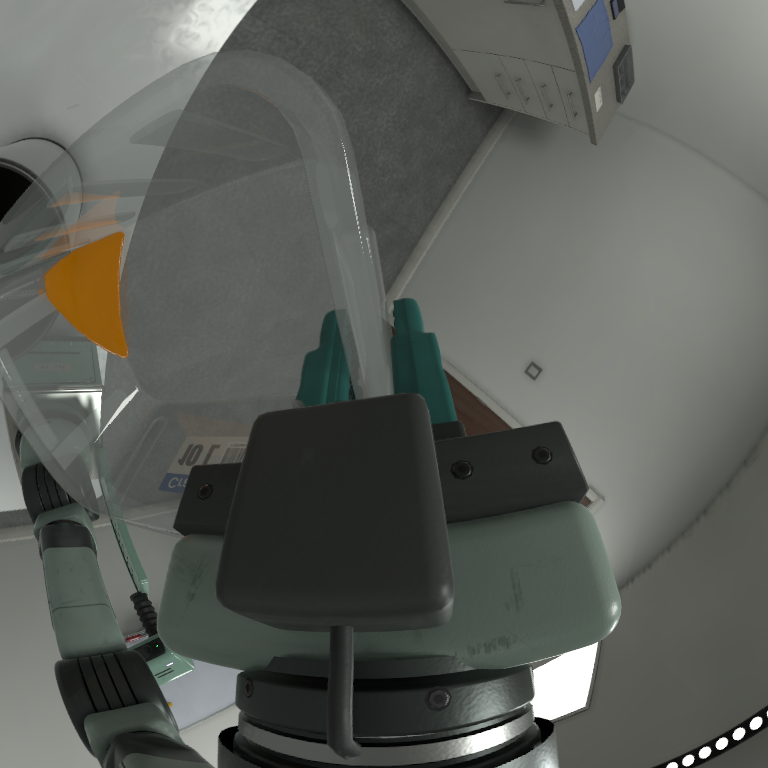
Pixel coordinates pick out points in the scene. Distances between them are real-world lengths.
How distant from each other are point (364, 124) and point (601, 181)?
1463 millimetres

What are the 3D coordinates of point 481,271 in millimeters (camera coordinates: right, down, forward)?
(635, -732, 2090)

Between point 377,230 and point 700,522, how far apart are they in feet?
8.636

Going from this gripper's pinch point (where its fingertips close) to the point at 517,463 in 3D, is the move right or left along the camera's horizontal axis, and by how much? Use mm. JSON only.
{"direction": "right", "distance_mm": 32}

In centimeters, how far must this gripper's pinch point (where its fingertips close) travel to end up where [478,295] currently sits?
212.1

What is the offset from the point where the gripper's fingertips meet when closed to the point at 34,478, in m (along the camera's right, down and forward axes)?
(-0.510, 0.164, 0.145)

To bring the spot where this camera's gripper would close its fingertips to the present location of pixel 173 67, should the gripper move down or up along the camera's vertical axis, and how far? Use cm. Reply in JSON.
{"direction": "up", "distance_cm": 55.4}

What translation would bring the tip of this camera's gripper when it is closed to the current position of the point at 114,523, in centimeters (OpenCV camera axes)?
(-51.3, 29.3, 32.0)

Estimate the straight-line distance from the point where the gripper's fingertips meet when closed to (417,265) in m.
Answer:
2.361

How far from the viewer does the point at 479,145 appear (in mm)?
2003

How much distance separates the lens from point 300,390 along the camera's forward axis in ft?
0.364

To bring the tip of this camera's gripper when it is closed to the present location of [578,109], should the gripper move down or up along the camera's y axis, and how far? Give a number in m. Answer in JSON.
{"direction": "up", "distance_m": 1.310}

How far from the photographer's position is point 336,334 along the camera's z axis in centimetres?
13.3

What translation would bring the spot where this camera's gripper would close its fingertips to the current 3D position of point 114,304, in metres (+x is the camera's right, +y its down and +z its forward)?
(-0.269, -0.055, 0.109)

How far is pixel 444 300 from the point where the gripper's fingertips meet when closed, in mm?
2205

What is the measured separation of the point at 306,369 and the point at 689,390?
2120 millimetres

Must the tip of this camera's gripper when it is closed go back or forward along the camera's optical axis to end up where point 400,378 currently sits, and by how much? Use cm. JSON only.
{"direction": "back", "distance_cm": 4.8}

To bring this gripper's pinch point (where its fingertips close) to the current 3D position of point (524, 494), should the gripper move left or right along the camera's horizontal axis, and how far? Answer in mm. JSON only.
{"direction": "right", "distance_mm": 32}

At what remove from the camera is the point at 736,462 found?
116.1 centimetres

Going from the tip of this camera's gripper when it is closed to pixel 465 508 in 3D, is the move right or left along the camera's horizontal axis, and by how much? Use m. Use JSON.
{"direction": "right", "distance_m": 0.020}
